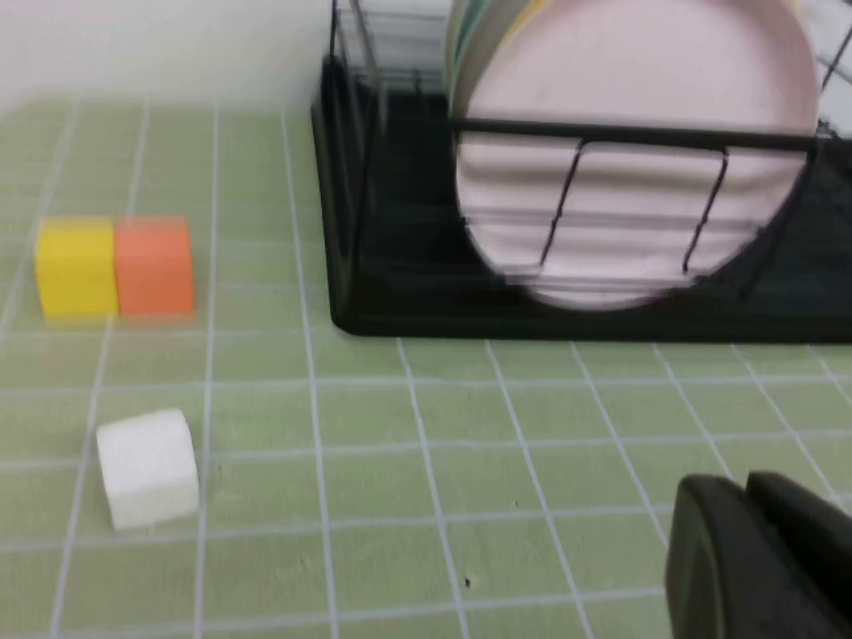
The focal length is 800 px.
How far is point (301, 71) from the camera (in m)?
0.67
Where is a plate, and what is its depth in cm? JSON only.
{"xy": [728, 65], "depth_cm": 43.9}
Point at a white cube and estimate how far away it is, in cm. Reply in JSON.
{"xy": [147, 451], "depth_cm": 32.3}
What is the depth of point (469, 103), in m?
0.43
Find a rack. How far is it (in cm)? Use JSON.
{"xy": [406, 269], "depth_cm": 43.3}
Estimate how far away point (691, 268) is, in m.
0.48
